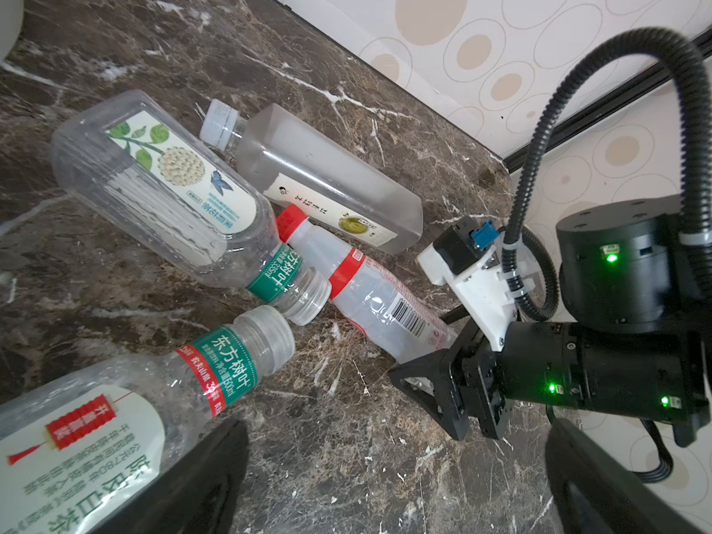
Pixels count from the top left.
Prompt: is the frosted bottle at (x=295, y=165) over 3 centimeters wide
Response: Yes.

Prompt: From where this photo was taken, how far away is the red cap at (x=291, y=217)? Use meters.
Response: Somewhere near 0.244 meters.

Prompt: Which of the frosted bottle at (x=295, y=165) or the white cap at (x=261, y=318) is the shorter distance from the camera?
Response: The white cap sits closer.

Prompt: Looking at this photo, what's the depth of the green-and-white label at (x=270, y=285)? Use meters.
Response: 0.205 meters from the camera.

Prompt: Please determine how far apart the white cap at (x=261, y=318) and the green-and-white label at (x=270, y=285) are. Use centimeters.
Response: Somewhere around 2.5 centimeters.

